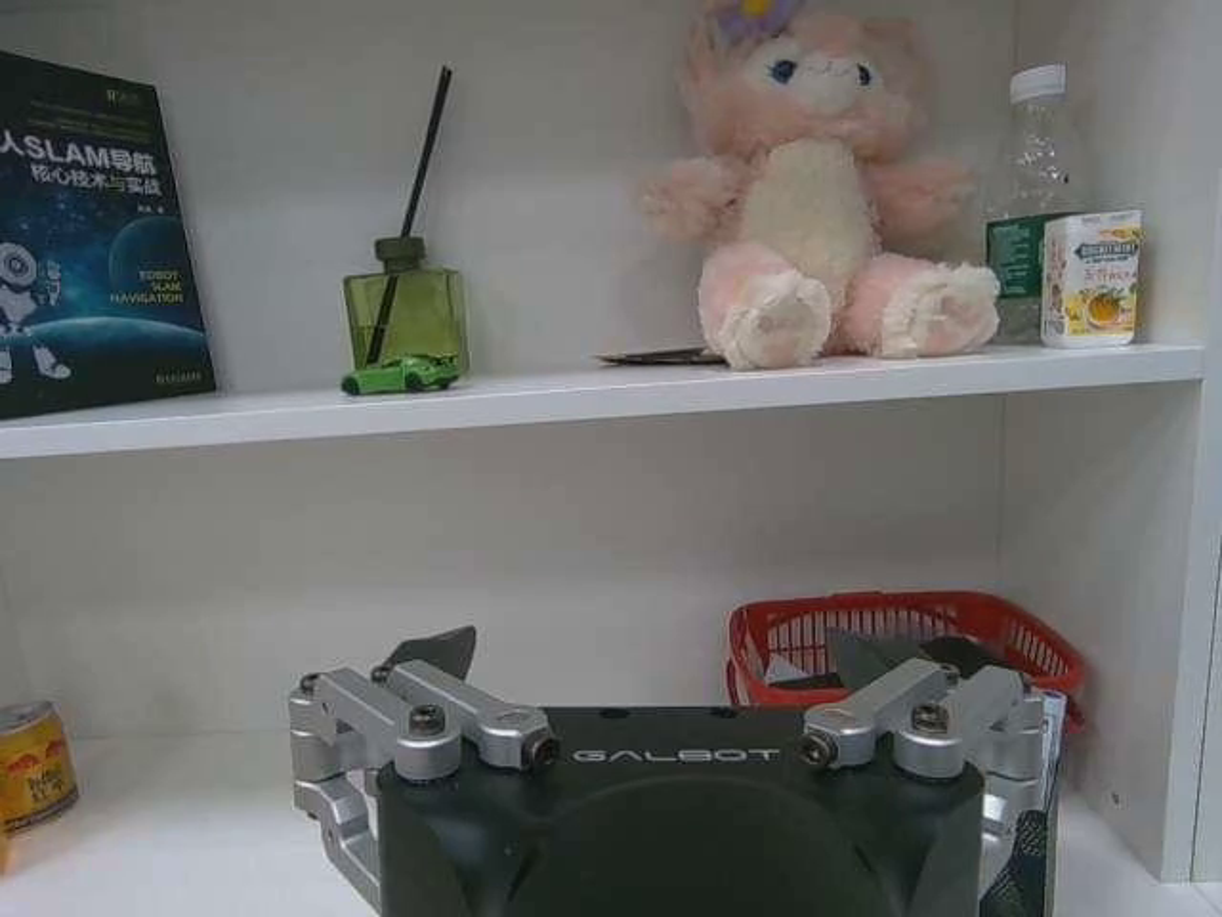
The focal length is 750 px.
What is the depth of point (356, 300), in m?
0.62
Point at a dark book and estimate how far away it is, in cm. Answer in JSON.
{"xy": [100, 300], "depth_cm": 58.0}
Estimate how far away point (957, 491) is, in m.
0.68
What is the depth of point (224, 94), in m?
0.63
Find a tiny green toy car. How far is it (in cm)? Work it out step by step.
Location: (409, 373)
Edge pixels: (343, 379), (460, 370)
Size in the image = √((460 - 343)² + (379 - 370)²) = 117 px
Real size ≈ 7.7 cm
Depth = focal length · real size / size in the image = 750 · 7.7 / 117 = 49.4 cm
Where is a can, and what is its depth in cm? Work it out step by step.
Location: (41, 791)
Edge pixels: (26, 706), (42, 821)
Size in the image = √((42 - 26)² + (821 - 706)²) = 116 px
Real size ≈ 9.9 cm
Depth = focal length · real size / size in the image = 750 · 9.9 / 116 = 64.0 cm
